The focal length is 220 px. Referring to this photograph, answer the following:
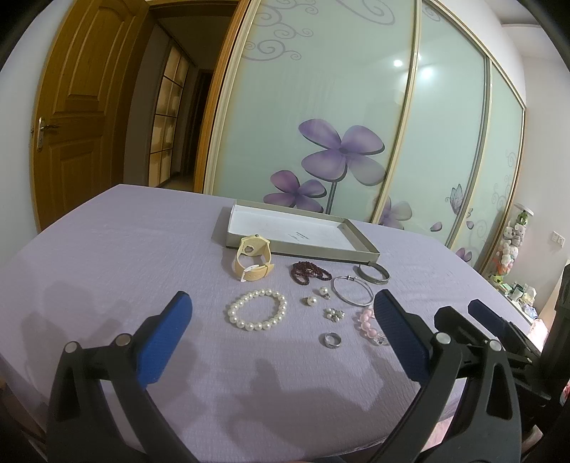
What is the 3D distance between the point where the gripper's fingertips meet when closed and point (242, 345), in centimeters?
10.8

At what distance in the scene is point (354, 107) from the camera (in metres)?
0.811

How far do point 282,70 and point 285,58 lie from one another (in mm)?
61

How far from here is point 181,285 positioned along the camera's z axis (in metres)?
0.245

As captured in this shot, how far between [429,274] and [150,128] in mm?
2788

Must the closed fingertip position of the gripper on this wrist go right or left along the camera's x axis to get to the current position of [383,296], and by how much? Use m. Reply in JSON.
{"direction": "right", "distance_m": 0.050}

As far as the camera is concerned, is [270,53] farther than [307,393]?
Yes

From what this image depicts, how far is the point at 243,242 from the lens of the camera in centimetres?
32.6

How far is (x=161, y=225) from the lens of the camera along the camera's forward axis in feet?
1.193

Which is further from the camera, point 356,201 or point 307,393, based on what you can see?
point 356,201

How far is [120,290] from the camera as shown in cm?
20.1

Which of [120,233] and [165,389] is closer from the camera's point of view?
[165,389]

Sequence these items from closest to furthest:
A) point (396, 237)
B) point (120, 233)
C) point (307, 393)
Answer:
point (307, 393) < point (120, 233) < point (396, 237)

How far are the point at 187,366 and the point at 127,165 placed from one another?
2.210 meters

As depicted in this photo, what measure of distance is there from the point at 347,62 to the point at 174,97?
285.6 cm

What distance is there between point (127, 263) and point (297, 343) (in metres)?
0.247

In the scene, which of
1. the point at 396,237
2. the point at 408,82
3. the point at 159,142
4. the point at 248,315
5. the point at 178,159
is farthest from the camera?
the point at 178,159

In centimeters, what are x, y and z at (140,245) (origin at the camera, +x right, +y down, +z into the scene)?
(-22.6, 2.1, 29.0)

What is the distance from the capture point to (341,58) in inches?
27.64

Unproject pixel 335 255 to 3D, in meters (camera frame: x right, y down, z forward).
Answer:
(0.093, 0.042, 0.386)

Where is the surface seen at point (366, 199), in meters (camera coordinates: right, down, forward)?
(0.405, -0.159, 1.017)

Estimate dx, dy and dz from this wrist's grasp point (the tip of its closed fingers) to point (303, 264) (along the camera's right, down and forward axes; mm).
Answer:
(31, 17, 218)

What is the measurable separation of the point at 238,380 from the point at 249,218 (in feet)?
1.215

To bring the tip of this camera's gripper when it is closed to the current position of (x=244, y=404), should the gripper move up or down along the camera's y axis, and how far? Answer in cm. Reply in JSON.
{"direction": "down", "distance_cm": 10.5}

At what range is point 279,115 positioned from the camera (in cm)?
79.8

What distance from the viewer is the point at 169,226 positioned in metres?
0.371

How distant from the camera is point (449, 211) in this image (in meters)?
1.174
